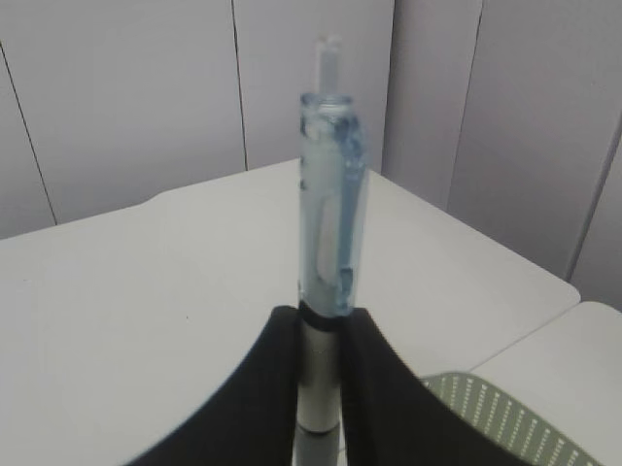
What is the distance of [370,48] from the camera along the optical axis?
1.02 metres

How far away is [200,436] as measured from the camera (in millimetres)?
68

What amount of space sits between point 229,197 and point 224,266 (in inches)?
8.47

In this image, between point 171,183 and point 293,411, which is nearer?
point 293,411

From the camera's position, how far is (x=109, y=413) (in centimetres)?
49.2

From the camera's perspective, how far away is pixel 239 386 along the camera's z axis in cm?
8.3

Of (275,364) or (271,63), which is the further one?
(271,63)

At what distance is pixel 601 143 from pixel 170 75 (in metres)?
0.71

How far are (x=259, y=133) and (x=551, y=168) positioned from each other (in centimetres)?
54.7

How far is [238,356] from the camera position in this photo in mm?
556

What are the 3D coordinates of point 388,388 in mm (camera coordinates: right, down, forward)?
(13, 29, 82)

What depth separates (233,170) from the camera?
1.00 metres

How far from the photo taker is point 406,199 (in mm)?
881

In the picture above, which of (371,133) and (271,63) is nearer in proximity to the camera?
(271,63)

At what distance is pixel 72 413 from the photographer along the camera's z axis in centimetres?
49.3

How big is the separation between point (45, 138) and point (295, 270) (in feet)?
1.56

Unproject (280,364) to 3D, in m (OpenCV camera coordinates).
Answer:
(-0.006, 0.028, 0.090)
